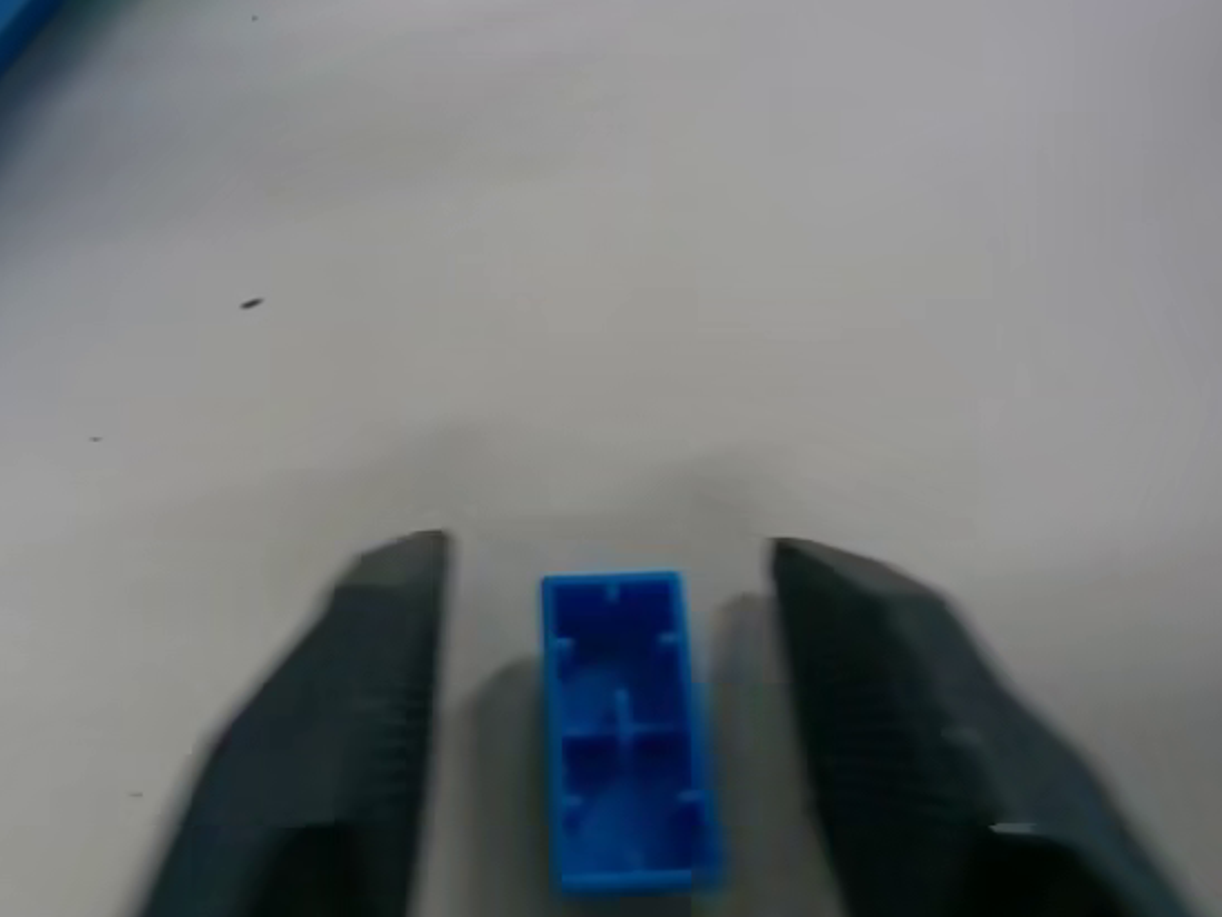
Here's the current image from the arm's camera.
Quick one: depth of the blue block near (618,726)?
9.5 cm
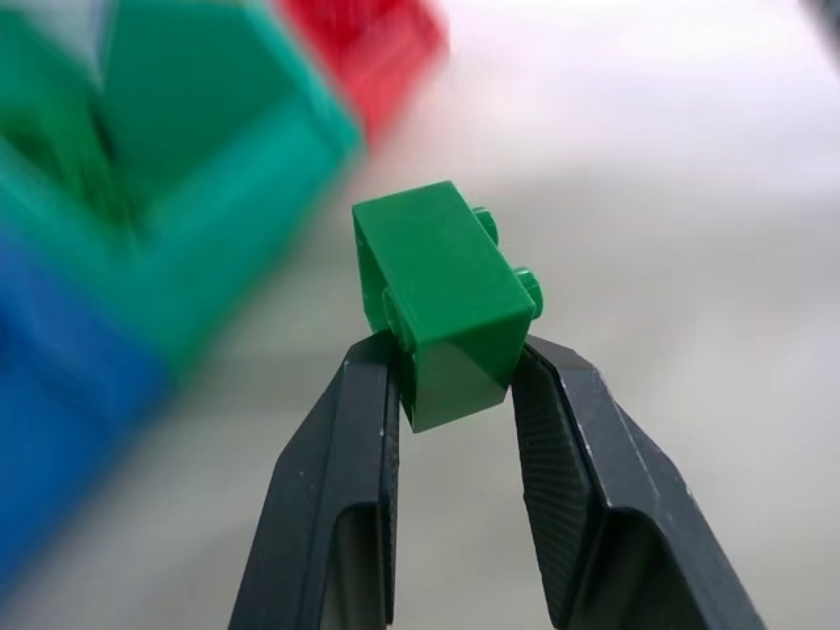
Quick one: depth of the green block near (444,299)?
8.1 cm
